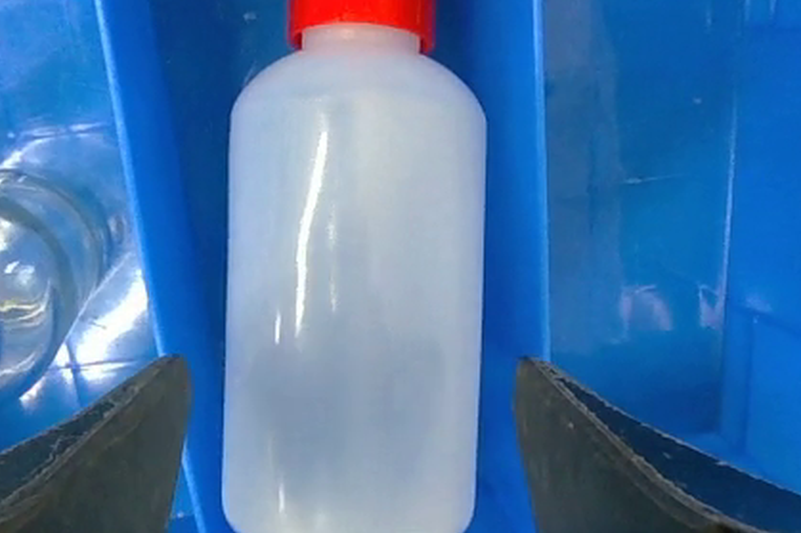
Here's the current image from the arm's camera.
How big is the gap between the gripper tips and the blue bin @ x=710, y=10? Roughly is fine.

15 centimeters

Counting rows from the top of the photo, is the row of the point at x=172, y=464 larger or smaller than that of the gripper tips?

larger

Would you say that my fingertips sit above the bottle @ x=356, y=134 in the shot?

no

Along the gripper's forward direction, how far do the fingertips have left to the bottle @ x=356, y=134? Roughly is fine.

4 centimeters

